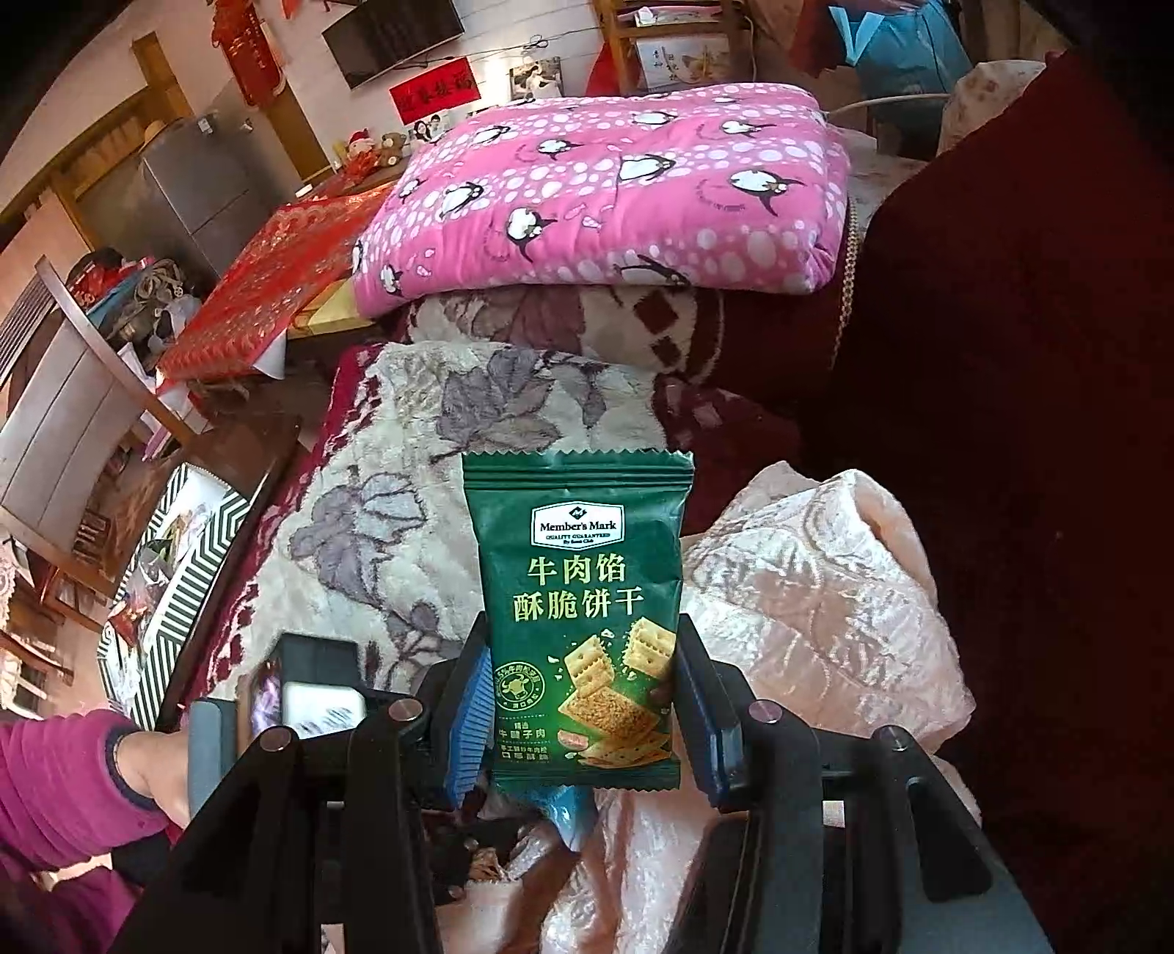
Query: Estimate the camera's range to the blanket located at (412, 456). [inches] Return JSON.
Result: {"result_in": 14.9}
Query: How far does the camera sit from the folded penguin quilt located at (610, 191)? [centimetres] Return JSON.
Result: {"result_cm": 29.7}
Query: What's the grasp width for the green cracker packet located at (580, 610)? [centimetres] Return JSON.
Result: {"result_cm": 4.5}
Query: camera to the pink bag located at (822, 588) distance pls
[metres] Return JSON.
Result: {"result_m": 0.118}
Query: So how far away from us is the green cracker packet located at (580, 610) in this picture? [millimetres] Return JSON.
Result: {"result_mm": 102}
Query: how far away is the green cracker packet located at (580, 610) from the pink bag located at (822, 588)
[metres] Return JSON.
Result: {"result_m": 0.073}
